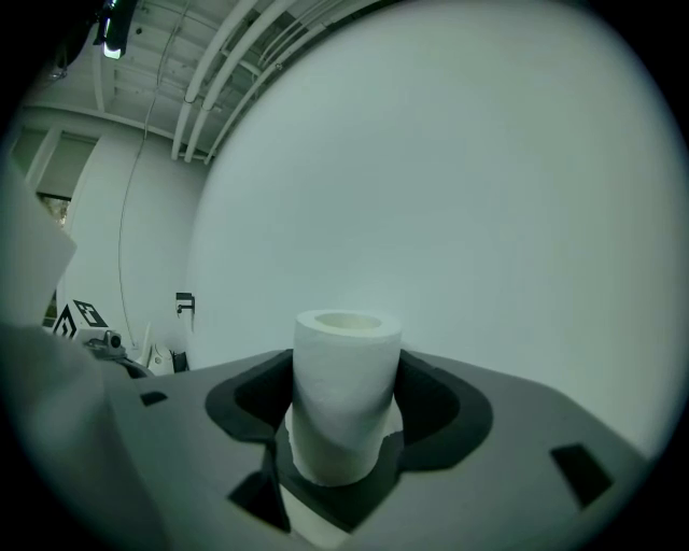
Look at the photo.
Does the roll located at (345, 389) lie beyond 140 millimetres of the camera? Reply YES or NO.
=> NO
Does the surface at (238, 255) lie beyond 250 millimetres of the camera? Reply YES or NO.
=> YES
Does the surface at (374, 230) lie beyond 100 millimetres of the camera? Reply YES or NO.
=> YES
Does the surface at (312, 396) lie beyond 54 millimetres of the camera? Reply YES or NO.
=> YES
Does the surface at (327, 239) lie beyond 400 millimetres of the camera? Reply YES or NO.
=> NO
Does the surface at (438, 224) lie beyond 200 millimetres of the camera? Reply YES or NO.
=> NO
